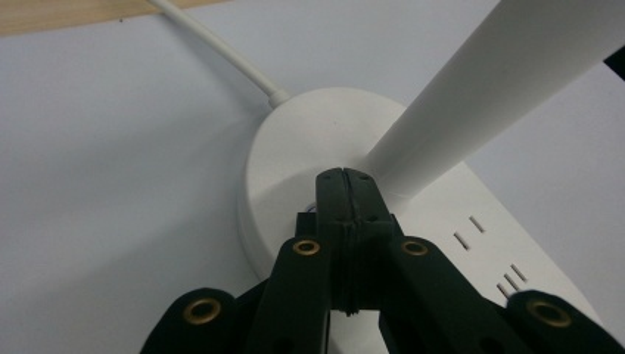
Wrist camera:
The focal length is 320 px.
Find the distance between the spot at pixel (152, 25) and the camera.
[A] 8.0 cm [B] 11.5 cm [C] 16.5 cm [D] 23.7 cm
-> [C] 16.5 cm
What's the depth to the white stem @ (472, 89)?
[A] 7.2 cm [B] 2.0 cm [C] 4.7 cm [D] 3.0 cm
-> [A] 7.2 cm
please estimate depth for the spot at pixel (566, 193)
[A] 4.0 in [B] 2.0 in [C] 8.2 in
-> [C] 8.2 in
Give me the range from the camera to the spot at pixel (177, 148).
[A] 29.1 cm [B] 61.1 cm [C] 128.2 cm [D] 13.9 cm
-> [D] 13.9 cm
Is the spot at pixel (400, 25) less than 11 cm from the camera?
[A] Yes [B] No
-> [B] No
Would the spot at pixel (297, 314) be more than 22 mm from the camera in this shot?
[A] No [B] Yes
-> [B] Yes
